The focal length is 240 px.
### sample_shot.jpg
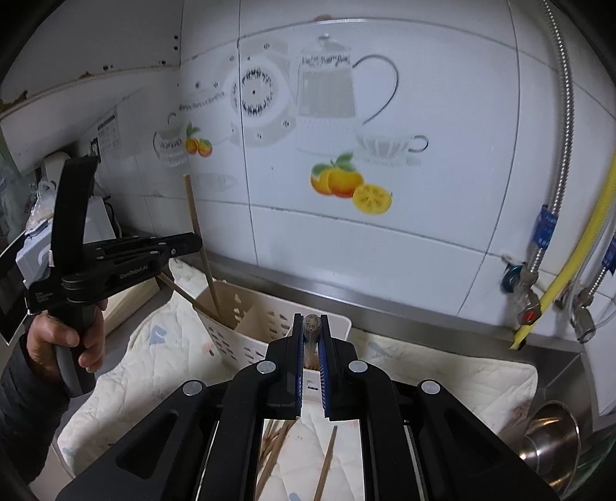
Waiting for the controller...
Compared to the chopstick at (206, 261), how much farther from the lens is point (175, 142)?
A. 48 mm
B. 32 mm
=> A. 48 mm
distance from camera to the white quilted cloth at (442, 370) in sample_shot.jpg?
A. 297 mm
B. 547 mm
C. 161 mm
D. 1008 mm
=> A. 297 mm
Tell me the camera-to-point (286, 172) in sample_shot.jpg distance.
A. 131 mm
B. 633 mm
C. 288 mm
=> C. 288 mm
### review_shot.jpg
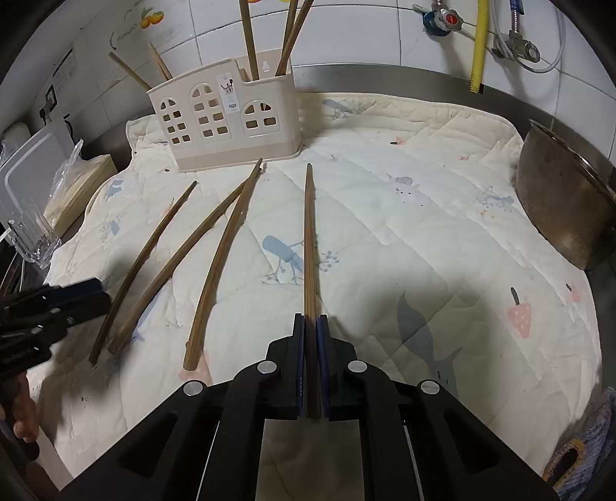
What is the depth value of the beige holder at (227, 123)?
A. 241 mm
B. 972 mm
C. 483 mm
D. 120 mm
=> A. 241 mm
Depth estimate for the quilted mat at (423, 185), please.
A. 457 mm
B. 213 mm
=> B. 213 mm
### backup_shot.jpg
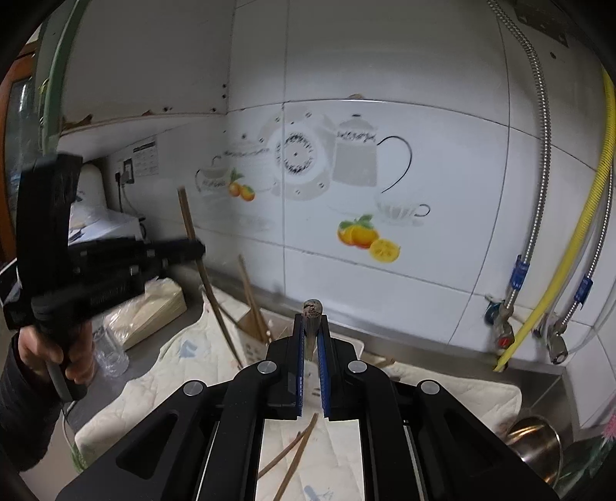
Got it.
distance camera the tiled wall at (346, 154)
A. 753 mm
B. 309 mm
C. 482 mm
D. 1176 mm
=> B. 309 mm
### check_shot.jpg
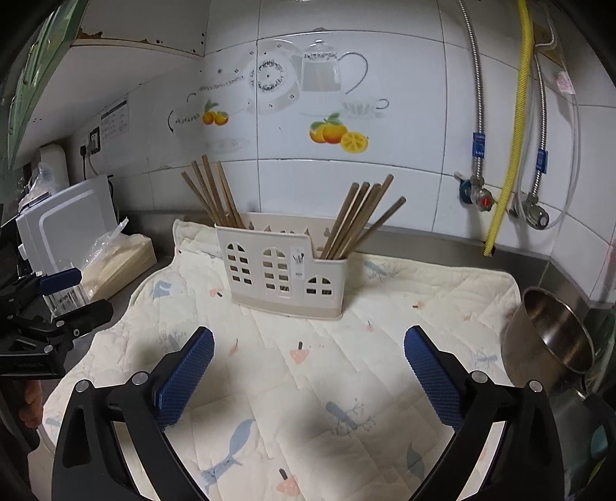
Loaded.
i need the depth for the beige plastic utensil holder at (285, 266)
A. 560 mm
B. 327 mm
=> B. 327 mm
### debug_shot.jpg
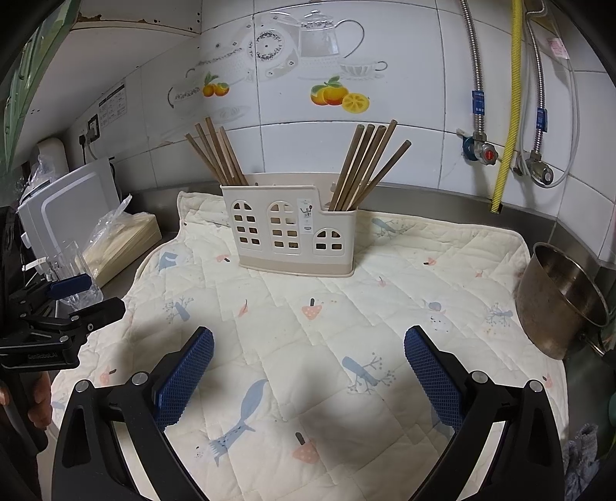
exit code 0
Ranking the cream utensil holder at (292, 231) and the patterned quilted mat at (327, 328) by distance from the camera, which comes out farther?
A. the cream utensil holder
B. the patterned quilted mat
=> A. the cream utensil holder
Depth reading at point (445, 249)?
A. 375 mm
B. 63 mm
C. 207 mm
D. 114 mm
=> A. 375 mm
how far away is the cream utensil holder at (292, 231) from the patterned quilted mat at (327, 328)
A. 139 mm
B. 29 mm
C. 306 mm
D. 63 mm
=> A. 139 mm
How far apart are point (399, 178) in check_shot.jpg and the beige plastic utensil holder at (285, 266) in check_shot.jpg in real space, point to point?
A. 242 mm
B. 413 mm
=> A. 242 mm
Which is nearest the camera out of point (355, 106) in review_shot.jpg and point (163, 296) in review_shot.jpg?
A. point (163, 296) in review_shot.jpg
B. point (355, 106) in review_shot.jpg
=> A. point (163, 296) in review_shot.jpg
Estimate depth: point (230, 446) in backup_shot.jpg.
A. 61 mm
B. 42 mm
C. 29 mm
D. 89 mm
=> B. 42 mm
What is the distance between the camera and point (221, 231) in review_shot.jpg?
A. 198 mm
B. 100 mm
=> A. 198 mm
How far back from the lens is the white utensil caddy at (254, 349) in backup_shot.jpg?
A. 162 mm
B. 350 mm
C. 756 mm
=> B. 350 mm
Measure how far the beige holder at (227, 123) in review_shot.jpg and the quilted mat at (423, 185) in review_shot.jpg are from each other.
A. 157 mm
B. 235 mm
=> B. 235 mm
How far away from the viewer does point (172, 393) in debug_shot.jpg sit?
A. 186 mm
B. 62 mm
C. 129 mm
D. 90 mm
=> B. 62 mm
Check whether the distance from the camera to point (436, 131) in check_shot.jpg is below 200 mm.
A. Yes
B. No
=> B. No
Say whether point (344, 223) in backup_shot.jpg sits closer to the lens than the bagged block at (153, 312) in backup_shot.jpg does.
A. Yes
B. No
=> A. Yes
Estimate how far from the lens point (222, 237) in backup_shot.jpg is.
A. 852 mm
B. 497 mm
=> B. 497 mm
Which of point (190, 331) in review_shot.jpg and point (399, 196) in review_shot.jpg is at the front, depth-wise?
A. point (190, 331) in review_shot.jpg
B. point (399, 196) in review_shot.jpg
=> A. point (190, 331) in review_shot.jpg
